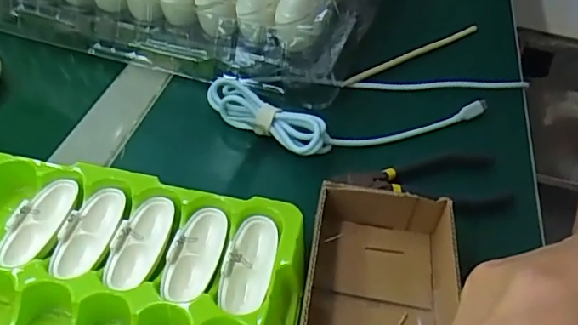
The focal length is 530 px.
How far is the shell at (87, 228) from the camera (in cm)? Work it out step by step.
Edge pixels: (112, 187), (60, 279)
True span ≈ 6.1 cm
Span in pixels = sqrt((112 - 60)^2 + (279 - 187)^2) = 106 px
Distance from the camera = focal length * true span / span in pixels = 530 * 6.1 / 106 = 30.5 cm
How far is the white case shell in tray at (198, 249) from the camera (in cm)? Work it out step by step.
Edge pixels: (214, 207), (174, 302)
True span ≈ 5.8 cm
Span in pixels = sqrt((214 - 174)^2 + (302 - 207)^2) = 103 px
Distance from the camera = focal length * true span / span in pixels = 530 * 5.8 / 103 = 29.8 cm
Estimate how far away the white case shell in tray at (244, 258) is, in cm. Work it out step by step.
Edge pixels: (258, 215), (238, 314)
True span ≈ 5.7 cm
Span in pixels = sqrt((258 - 238)^2 + (314 - 215)^2) = 101 px
Distance from the camera = focal length * true span / span in pixels = 530 * 5.7 / 101 = 29.9 cm
